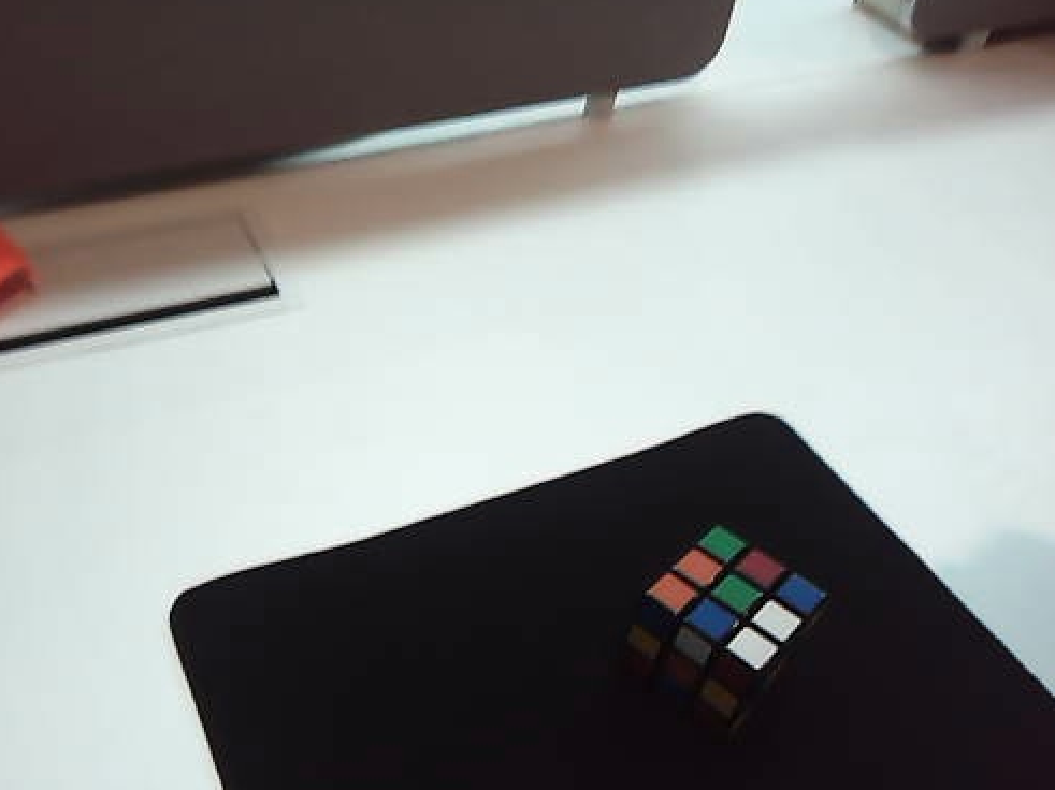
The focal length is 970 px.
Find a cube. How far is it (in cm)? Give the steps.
Location: (718, 625)
Edges: (667, 695), (768, 552)
Size in pixels = √((768 − 667)² + (695 − 552)²) = 175 px
True size ≈ 7.7 cm
Distance = focal length × true size / size in pixels = 970 × 7.7 / 175 = 42.7 cm
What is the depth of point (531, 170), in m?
0.739
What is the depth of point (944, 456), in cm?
55.8
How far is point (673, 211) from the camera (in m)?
0.710
